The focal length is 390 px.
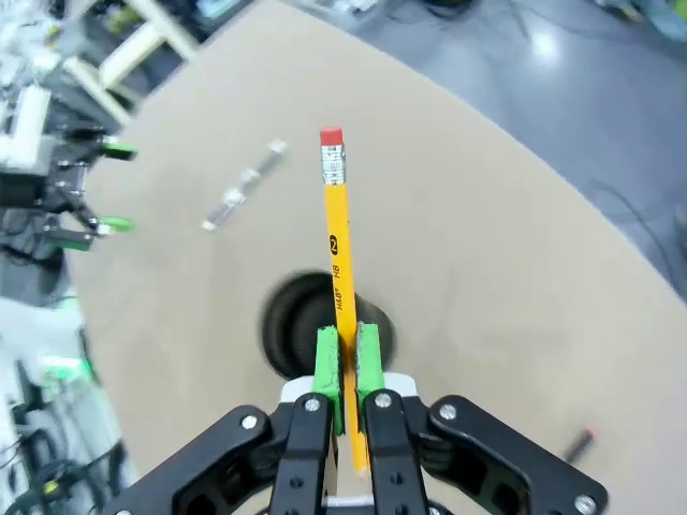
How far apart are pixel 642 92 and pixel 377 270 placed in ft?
5.08

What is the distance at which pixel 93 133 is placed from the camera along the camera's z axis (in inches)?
14.09

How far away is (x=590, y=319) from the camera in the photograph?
0.29 m

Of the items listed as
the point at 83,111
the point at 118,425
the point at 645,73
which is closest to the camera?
the point at 118,425

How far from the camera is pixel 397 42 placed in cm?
156.5

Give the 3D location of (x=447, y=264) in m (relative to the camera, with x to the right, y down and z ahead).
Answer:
(0.094, -0.001, 0.349)

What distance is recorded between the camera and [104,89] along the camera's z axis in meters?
1.16

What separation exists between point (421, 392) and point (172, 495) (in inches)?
11.16

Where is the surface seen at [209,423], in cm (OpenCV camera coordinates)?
(-14.6, 17.2, 38.2)

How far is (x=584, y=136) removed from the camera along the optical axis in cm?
115.7

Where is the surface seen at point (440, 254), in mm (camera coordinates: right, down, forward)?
(89, -10, 353)

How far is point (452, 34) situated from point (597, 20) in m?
0.73

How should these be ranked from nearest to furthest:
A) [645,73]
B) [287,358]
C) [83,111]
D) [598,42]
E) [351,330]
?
[351,330], [287,358], [645,73], [598,42], [83,111]

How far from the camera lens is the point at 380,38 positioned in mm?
1612

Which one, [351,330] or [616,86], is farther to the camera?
[616,86]

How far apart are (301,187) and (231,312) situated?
159 millimetres

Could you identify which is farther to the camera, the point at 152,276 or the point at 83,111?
the point at 83,111

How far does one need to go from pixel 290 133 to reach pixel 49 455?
2.914 ft

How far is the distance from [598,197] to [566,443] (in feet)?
3.64

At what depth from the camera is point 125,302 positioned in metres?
0.48

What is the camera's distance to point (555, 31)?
4.322ft

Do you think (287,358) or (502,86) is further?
(502,86)

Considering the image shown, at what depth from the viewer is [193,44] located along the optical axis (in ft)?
4.21
